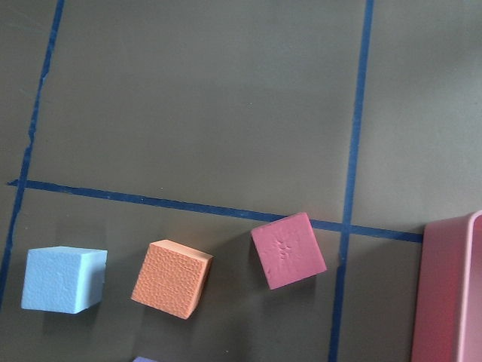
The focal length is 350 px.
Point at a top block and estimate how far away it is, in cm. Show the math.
Pixel: (287, 245)
Edges: (278, 220), (298, 280)
Apparent span = sqrt((298 - 278)**2 + (280 - 220)**2) = 63 px
True span ~ 6.3 cm
Depth = focal length * true span / apparent span = 350 * 6.3 / 63 = 35.0 cm
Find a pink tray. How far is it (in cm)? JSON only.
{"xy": [447, 335], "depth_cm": 31.3}
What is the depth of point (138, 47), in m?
0.445
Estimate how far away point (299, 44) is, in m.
0.434
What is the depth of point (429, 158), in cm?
41.1
